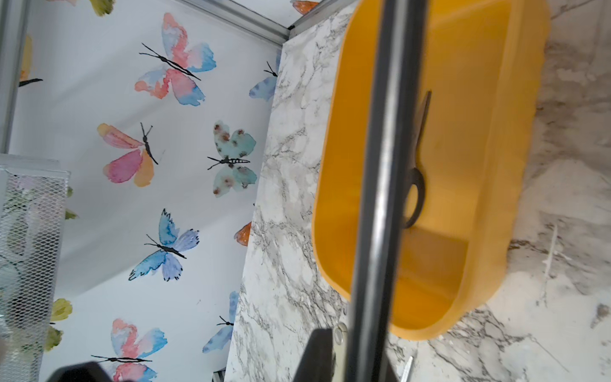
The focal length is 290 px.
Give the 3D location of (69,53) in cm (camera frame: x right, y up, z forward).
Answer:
(-37.6, 20.8, 50.1)

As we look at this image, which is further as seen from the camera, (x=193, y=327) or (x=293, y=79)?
(x=193, y=327)

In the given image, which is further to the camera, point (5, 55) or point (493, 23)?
point (5, 55)

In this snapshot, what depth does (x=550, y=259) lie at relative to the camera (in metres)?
0.158

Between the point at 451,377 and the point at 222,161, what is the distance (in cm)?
54.7

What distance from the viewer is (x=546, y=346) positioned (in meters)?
0.156

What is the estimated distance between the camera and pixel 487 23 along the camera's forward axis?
0.672ft

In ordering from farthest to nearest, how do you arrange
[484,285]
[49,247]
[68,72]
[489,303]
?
[68,72] → [49,247] → [489,303] → [484,285]

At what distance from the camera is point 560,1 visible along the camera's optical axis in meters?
0.166

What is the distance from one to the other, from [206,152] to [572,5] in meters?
0.589

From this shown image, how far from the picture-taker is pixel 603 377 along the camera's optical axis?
13.4cm

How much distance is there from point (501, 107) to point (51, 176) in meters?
0.477

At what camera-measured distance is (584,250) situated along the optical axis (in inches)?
5.70

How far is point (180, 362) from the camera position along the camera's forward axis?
66.7 centimetres

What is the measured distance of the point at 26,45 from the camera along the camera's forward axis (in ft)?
1.563

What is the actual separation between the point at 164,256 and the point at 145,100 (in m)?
0.285

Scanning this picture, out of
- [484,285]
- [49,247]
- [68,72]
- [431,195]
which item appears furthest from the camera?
[68,72]

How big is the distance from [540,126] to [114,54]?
0.623 m

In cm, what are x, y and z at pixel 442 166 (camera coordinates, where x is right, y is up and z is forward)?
(11.4, 1.9, 22.6)

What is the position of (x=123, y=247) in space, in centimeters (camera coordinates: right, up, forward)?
(-33.9, -9.9, 58.4)

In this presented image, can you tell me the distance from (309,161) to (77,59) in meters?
0.416

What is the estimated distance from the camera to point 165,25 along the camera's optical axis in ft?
1.799

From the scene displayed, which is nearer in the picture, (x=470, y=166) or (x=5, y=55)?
(x=470, y=166)
